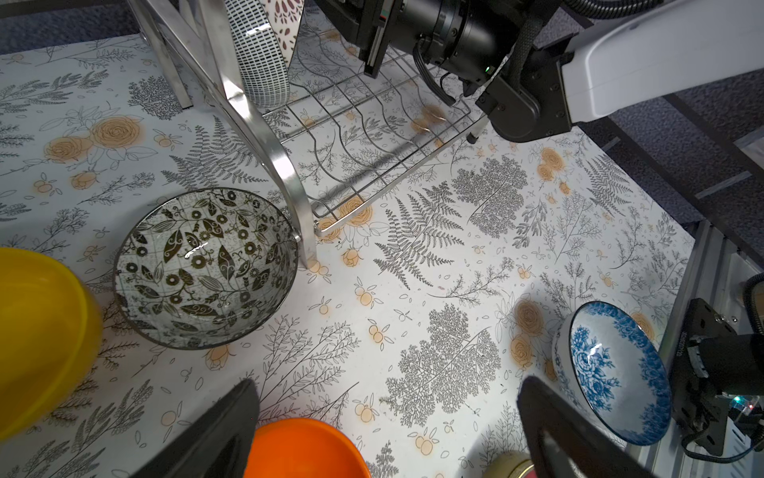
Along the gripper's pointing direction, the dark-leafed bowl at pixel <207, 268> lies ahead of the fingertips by 14.1 cm.
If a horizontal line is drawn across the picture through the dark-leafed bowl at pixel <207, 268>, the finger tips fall below it.
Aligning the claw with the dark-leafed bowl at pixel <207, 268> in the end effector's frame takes 16.1 cm left and 4.4 cm down.
